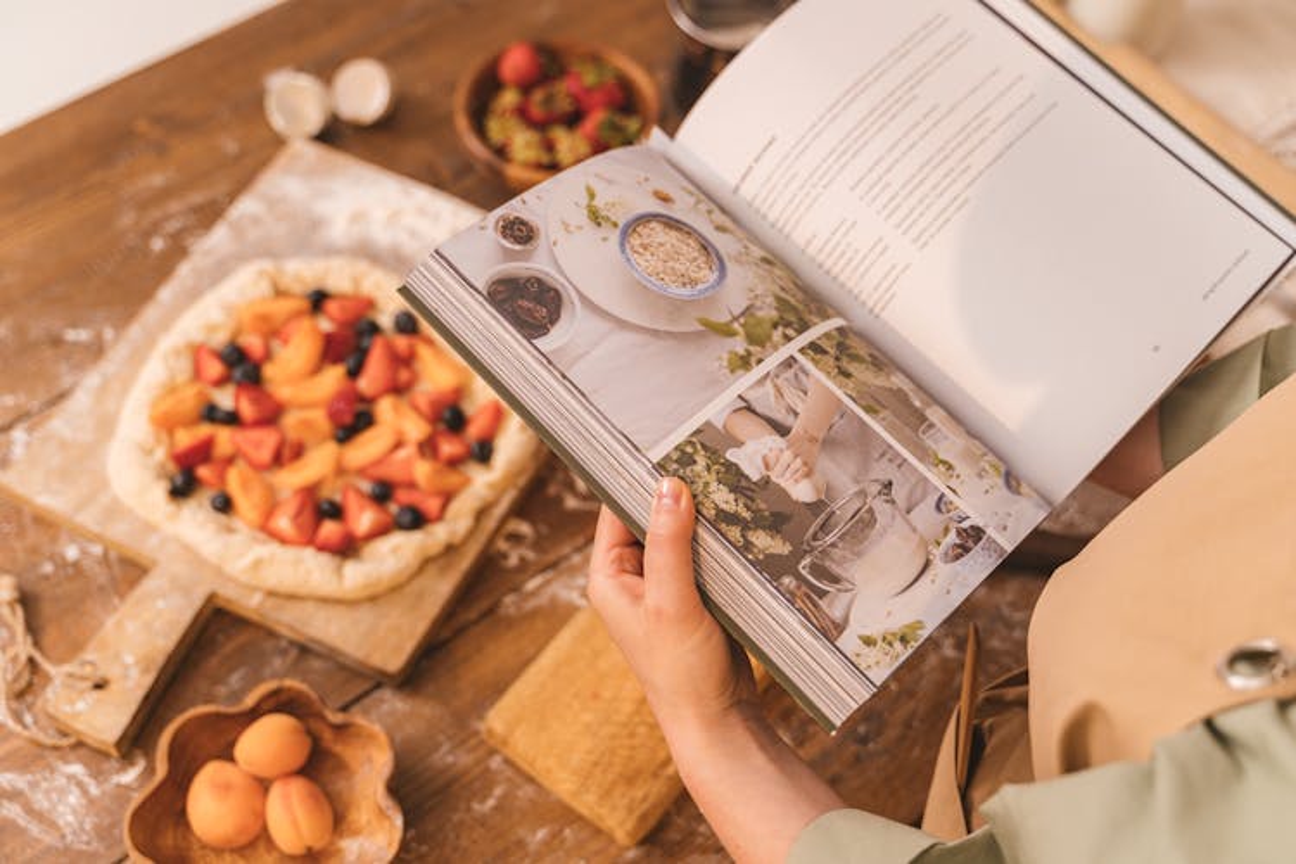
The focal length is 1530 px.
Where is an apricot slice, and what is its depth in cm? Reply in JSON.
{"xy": [310, 389], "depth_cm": 92.5}
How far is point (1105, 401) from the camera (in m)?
0.727
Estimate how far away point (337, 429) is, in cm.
91.5
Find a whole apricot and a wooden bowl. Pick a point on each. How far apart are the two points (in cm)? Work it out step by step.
Whole apricot: at (225, 806), depth ~ 75.6 cm
Wooden bowl: at (489, 85), depth ~ 100.2 cm
Gap across the image ~ 42.4 cm
Depth gap = 100.2 - 75.6 = 24.6 cm
Straight-line distance = sqrt(gap across the image**2 + depth gap**2) = sqrt(42.4**2 + 24.6**2) = 49.0 cm
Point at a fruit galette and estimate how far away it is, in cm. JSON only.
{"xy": [313, 432], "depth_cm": 91.6}
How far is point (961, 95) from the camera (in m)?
0.759
